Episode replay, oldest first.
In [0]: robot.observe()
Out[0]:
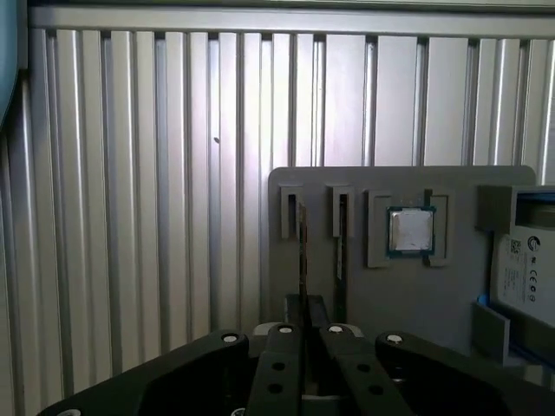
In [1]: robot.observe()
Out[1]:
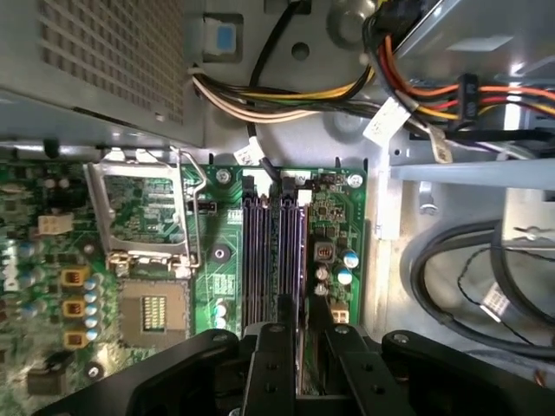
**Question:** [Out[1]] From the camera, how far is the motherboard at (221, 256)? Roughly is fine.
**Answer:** roughly 8 inches

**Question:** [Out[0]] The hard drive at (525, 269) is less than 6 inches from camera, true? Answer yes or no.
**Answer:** no

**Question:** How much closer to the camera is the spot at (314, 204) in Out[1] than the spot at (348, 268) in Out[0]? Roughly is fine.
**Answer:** 3 inches

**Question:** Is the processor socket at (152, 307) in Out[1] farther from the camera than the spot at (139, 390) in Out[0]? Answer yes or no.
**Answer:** yes

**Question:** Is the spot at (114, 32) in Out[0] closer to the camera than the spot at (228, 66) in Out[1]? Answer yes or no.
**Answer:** no

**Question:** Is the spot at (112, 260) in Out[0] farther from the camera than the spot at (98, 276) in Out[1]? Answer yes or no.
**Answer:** yes

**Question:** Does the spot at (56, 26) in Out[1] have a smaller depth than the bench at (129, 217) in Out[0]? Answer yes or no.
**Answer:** yes

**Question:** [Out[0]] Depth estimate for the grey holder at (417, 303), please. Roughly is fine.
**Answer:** roughly 11 inches

